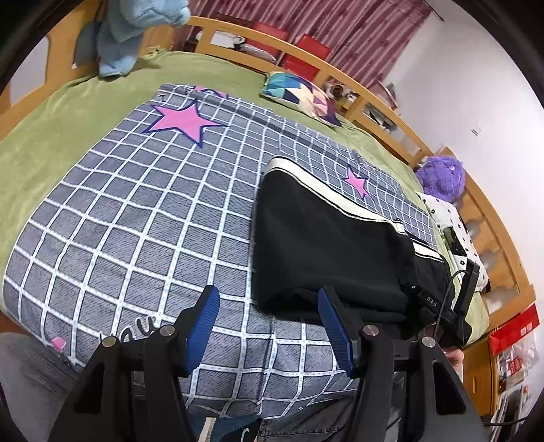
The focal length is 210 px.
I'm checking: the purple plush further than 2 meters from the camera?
No.
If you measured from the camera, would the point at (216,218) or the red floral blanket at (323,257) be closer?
Red floral blanket not visible.
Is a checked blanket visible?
Yes.
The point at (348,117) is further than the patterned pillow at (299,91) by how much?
0.346 meters.
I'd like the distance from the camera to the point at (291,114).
0.688 meters.
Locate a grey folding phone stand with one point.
Grey folding phone stand not found.
